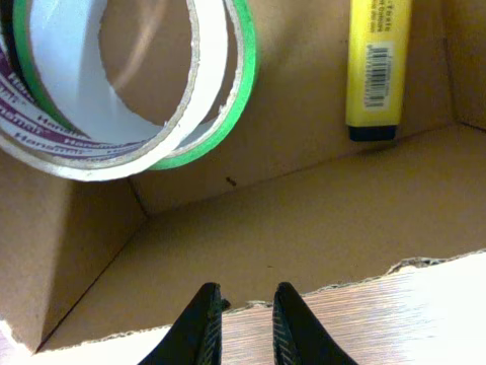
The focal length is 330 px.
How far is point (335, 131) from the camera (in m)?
0.17
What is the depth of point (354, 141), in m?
0.17
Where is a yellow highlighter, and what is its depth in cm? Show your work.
Location: (376, 61)
Edges: (348, 69), (405, 72)
Span in the image = sqrt((405 - 348)**2 + (72 - 69)**2) = 57 px
Real span ~ 2.7 cm
Distance from the camera = focal length * real span / span in the image = 330 * 2.7 / 57 = 15.6 cm
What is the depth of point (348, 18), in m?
0.15
